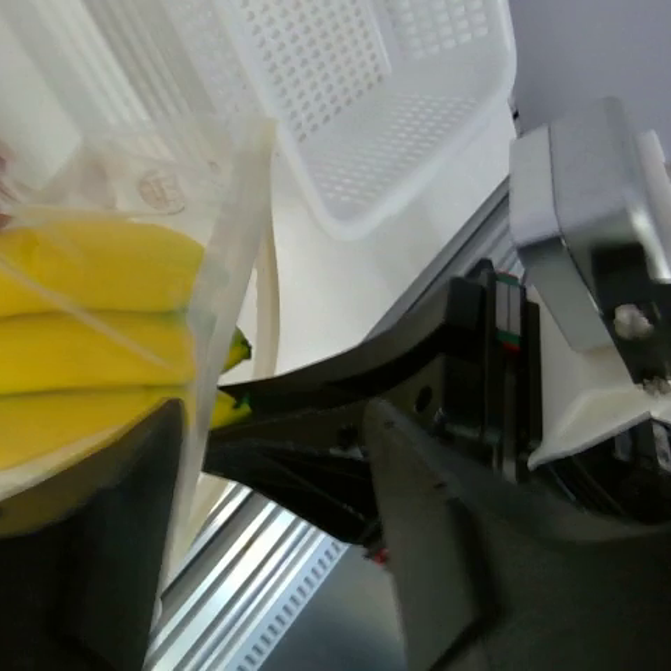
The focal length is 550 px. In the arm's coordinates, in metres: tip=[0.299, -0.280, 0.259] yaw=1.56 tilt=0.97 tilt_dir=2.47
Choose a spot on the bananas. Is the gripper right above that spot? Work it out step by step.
Bananas: at (20, 336)
Spot straight below the gripper: (16, 321)
Offset right in the picture ≈ -0.039 m
Offset up in the picture ≈ 0.013 m (measured in the arm's xy plane; from this camera angle, the point appears below the landing spot)
Picture right, in the arm's axes = (cos(yaw), sin(yaw)) = (cos(1.56), sin(1.56)) = (0.011, 1.000)
Picture up, in the arm's axes = (-sin(yaw), cos(yaw)) = (-1.000, 0.011)
Move = offset right · picture right + offset up · picture up = -0.039 · (0.011, 1.000) + 0.013 · (-1.000, 0.011) = (-0.013, -0.039) m
Goal = tip + move = (0.299, -0.280) + (-0.013, -0.039) = (0.286, -0.319) m
Length of the move = √((-0.013)² + (-0.039)²) = 0.041 m
Lined up (within 0.02 m)? 0.041 ≥ 0.02, so no
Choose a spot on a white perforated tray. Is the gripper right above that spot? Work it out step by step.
White perforated tray: at (397, 112)
Spot straight below the gripper: (16, 321)
Offset right in the picture ≈ 0.293 m
Offset up in the picture ≈ 0.162 m
Picture right, in the arm's axes = (cos(yaw), sin(yaw)) = (cos(1.56), sin(1.56)) = (0.011, 1.000)
Picture up, in the arm's axes = (-sin(yaw), cos(yaw)) = (-1.000, 0.011)
Move = offset right · picture right + offset up · picture up = 0.293 · (0.011, 1.000) + 0.162 · (-1.000, 0.011) = (-0.159, 0.295) m
Goal = tip + move = (0.299, -0.280) + (-0.159, 0.295) = (0.140, 0.015) m
Length of the move = √((-0.159)² + 0.295²) = 0.335 m
Lined up (within 0.02 m)? 0.335 ≥ 0.02, so no
